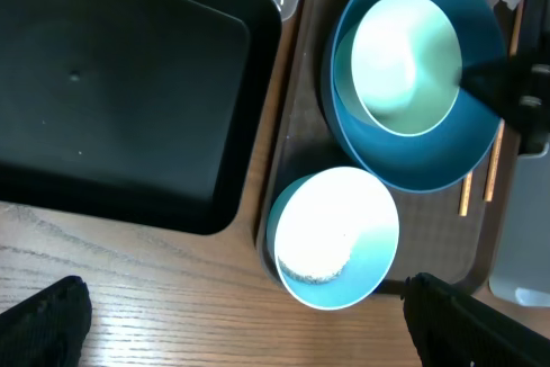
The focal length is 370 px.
1. In the image, to point at the black tray at pixel (78, 70), up or down for the end effector?
(A) down
(B) up
(B)
2. The gripper needs to line up with the blue bowl at pixel (420, 163); what side-to-side move does that take?
(A) right: 6.7 inches
(B) left: 6.7 inches
(A)
3. Is the black tray at pixel (78, 70) on the left or right of the gripper as seen in the photo?
(A) right
(B) left
(B)
4. please estimate depth for the blue bowl at pixel (420, 163)
(A) 56.4 inches
(B) 28.1 inches
(C) 14.0 inches
(D) 113.2 inches
(C)
5. Along the approach direction, how far must the gripper still advance to reach the black tray at pixel (78, 70)?
(A) 7.8 inches
(B) 1.2 inches
(C) 2.2 inches
(D) 4.2 inches
(A)
